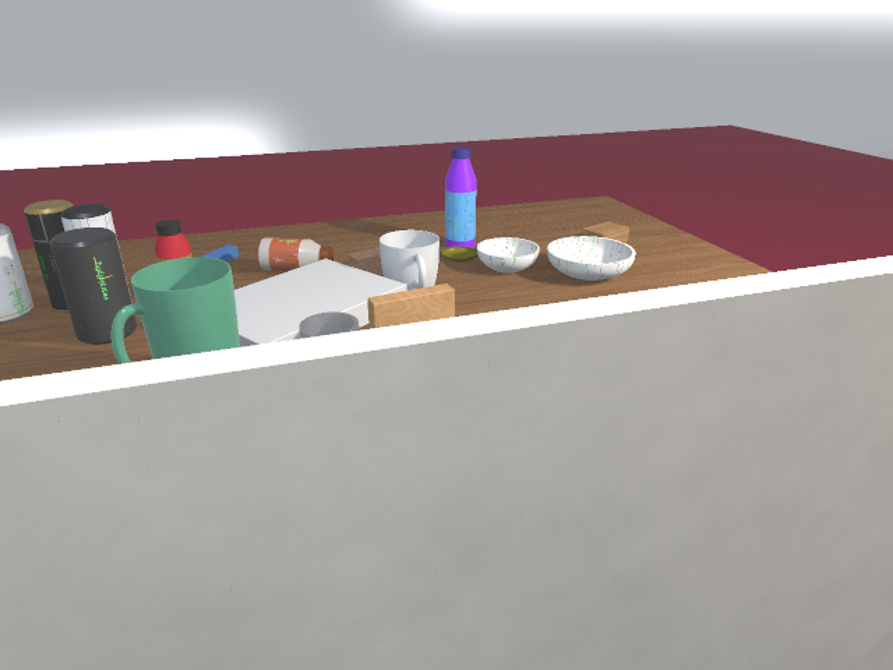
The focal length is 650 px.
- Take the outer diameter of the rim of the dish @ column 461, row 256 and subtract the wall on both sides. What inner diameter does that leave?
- 5.4 cm
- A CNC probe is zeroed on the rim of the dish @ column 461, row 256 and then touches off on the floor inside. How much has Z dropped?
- 0.8 cm
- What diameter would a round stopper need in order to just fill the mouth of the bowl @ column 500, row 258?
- 8.7 cm
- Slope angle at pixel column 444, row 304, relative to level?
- 90 degrees
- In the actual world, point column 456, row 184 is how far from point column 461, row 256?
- 10.9 cm
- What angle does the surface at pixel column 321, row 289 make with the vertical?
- 90 degrees
